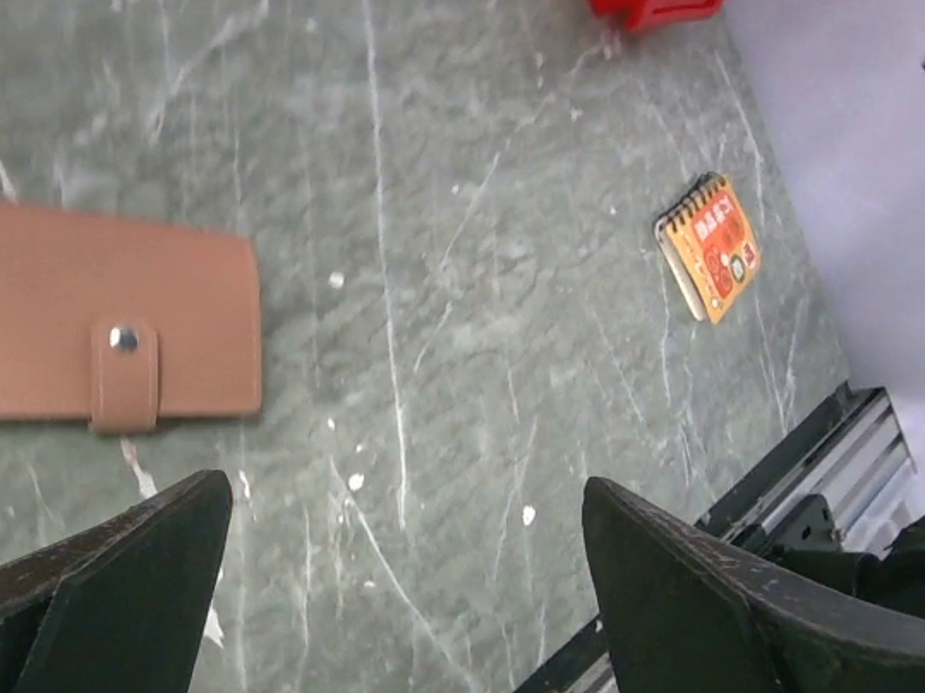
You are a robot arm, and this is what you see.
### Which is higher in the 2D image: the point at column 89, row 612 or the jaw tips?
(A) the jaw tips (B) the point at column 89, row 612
(A)

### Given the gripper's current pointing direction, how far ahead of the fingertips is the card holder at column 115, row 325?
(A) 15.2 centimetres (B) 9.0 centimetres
(B)

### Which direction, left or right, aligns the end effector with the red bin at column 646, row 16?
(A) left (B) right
(B)

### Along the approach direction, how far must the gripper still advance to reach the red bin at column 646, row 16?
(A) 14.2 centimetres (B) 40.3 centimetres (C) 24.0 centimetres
(B)

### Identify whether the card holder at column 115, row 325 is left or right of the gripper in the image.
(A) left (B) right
(A)

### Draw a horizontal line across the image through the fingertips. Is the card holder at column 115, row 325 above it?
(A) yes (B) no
(A)

